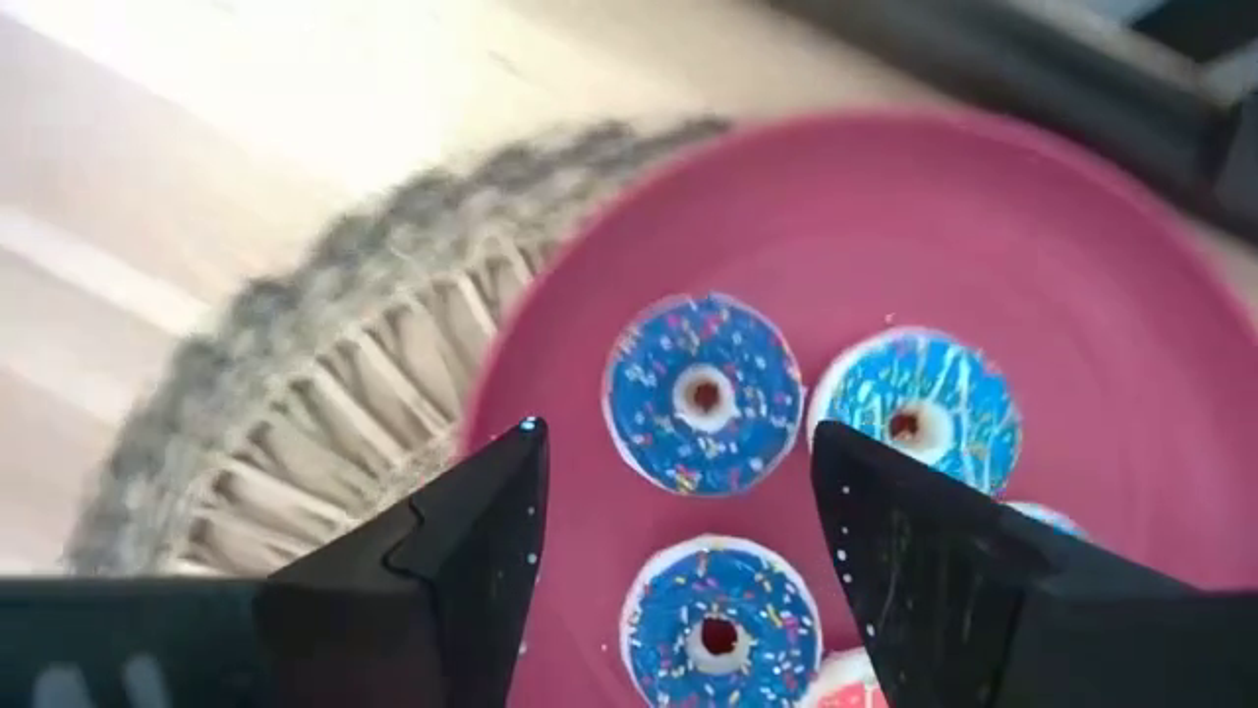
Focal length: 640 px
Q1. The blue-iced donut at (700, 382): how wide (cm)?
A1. 4.9 centimeters

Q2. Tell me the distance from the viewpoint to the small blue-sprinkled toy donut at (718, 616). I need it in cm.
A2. 15.6 centimeters

